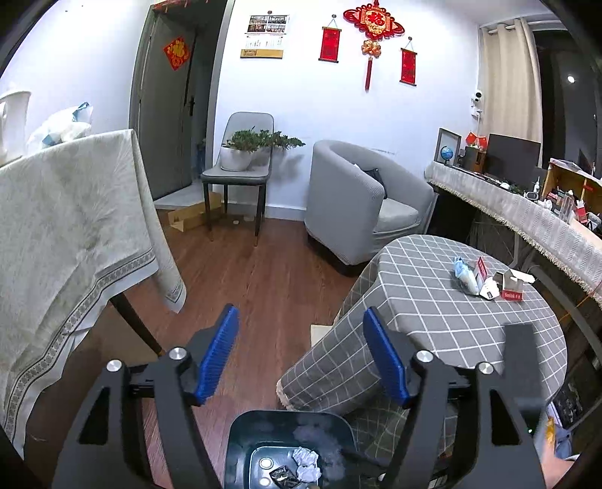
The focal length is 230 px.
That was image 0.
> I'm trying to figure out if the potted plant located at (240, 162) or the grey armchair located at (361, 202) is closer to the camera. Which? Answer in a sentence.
It looks like the grey armchair is nearer.
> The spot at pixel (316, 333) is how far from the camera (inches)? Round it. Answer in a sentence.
I'd estimate 35 inches.
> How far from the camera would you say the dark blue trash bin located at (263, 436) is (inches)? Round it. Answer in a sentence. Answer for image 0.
I'd estimate 17 inches.
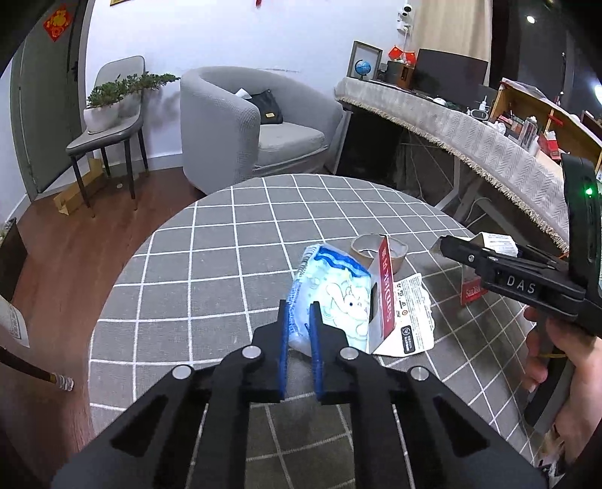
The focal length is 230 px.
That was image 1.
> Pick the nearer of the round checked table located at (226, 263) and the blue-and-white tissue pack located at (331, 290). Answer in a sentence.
That's the blue-and-white tissue pack.
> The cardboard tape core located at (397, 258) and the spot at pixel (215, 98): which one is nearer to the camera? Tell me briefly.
the cardboard tape core located at (397, 258)
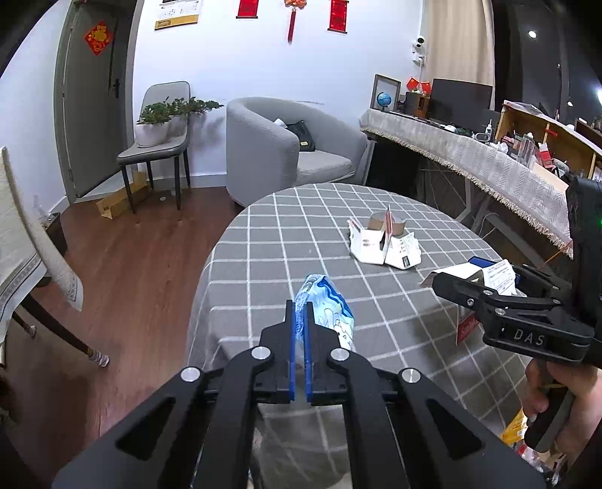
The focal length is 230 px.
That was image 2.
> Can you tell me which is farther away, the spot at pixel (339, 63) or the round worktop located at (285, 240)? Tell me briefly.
Probably the spot at pixel (339, 63).
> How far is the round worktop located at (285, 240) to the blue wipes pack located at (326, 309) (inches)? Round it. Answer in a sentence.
My estimate is 6 inches.
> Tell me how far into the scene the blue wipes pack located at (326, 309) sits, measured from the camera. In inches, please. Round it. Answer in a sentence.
It's 6 inches away.
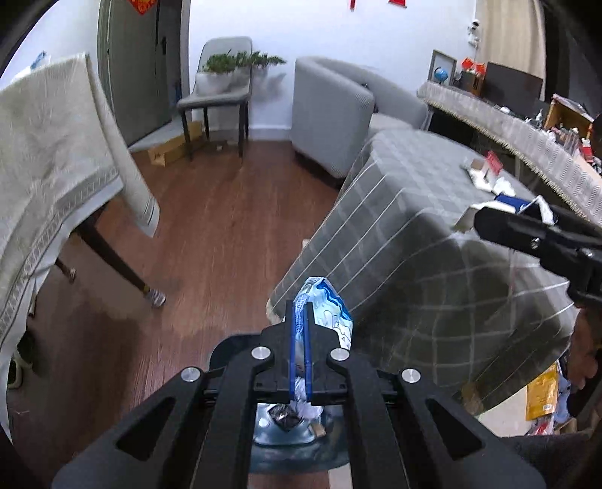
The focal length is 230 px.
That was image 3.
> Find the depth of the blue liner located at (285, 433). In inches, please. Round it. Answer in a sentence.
The camera is 17 inches from the blue liner located at (285, 433).
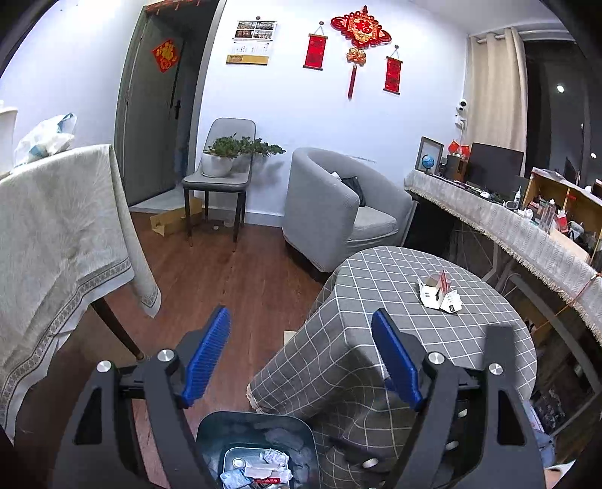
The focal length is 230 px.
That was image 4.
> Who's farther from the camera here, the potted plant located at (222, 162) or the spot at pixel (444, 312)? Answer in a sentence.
The farther one is the potted plant located at (222, 162).
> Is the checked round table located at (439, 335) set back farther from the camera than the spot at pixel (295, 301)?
nope
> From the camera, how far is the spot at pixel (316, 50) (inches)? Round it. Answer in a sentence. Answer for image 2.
The depth is 46 inches.
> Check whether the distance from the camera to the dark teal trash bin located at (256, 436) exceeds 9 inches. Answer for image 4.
yep
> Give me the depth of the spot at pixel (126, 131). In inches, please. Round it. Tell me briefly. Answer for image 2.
Depth: 46 inches.
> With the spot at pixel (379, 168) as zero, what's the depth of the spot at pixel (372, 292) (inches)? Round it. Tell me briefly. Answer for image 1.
Roughly -57 inches.
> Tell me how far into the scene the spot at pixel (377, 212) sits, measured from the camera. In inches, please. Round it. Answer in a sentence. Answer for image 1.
I'd estimate 11 inches.
